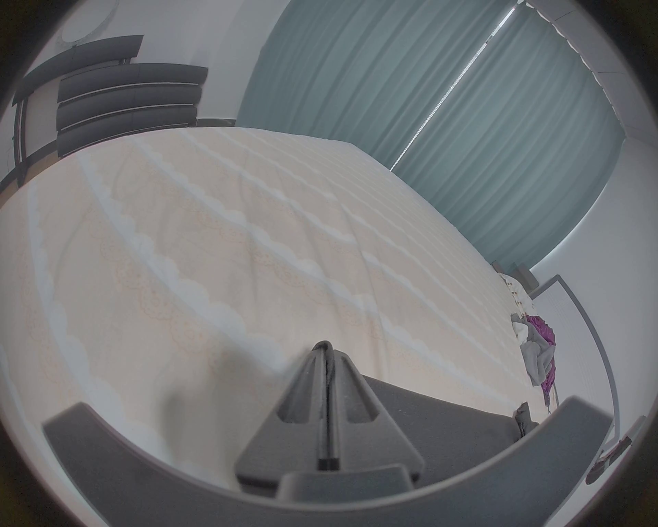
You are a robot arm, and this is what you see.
depth from camera for the spot at (245, 355)
In m, please. Return JSON.
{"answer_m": 0.088}

depth from camera for the spot at (447, 374)
In m, please. Return JSON.
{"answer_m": 0.149}

depth from camera for the spot at (255, 290)
In m, please. Return JSON.
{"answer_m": 0.117}

depth from camera for the spot at (349, 211)
In m, please. Return JSON.
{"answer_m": 0.269}

depth from camera for the spot at (445, 152)
In m, please. Return JSON.
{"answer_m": 1.039}

depth from camera for the spot at (413, 113)
In m, please. Return JSON.
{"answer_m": 0.975}

I'm checking: the spot at (366, 218) further than 0.7 metres from the camera? Return JSON.
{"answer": false}

How far does the spot at (447, 374) sit from the spot at (255, 290) in m? Return JSON.
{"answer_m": 0.207}

